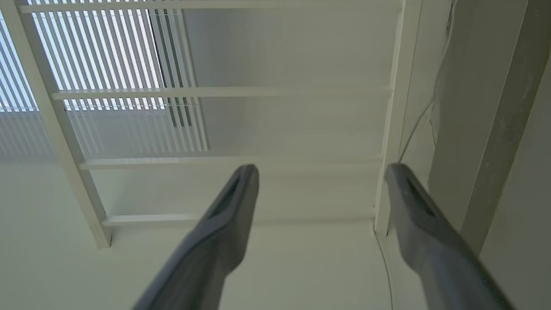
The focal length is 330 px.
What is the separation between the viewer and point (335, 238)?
3.232 ft

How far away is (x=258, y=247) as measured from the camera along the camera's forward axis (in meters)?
0.994

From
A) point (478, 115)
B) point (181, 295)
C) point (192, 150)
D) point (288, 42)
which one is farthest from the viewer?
point (192, 150)

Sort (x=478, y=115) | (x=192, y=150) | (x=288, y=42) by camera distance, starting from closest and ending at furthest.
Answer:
(x=478, y=115) → (x=288, y=42) → (x=192, y=150)

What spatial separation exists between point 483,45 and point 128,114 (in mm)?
1025

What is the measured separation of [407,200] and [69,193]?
4.033ft

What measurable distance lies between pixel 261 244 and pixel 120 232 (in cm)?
43.3

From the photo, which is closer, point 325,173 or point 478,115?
point 478,115

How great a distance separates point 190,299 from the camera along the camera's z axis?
66 mm

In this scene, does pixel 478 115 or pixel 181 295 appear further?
pixel 478 115

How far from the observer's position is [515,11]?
1.774 ft

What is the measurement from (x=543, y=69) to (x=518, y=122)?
0.114m

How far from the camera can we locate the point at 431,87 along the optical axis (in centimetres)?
95.5

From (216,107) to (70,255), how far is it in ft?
2.031

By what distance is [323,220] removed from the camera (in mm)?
999

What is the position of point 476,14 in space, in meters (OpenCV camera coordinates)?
(0.451, -0.318, 0.676)

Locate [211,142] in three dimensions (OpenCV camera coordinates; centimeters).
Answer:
(-20.9, -3.9, 110.5)

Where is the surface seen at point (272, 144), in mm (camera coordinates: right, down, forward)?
(-9, -32, 1094)

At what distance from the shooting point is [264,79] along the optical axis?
3.308 ft

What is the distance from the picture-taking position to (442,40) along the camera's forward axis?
2.886 feet

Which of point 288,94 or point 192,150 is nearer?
point 288,94

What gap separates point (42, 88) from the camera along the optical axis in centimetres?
78.5

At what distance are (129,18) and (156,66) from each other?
127 mm
